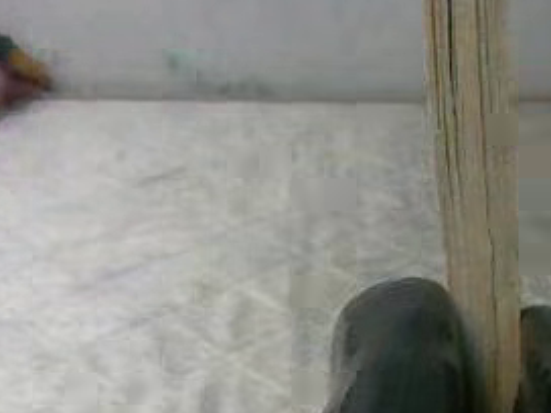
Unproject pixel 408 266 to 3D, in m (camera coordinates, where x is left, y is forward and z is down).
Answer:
(-0.146, 0.897, 0.066)

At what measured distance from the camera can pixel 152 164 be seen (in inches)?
46.67

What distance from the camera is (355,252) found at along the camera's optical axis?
0.936 meters

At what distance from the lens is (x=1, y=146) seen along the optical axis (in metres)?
1.264

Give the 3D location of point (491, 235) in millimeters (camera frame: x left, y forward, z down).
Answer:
(-23, 86, 3)

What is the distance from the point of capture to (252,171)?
1153 millimetres

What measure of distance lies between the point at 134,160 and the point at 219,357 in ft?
1.628

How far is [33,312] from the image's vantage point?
2.820 feet

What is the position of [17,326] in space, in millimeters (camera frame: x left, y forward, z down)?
(242, 835, 117)

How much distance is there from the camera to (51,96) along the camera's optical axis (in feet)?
4.771

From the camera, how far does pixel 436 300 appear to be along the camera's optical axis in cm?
8.2

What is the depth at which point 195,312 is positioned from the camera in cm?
84.1

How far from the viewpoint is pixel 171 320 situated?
82.8 cm
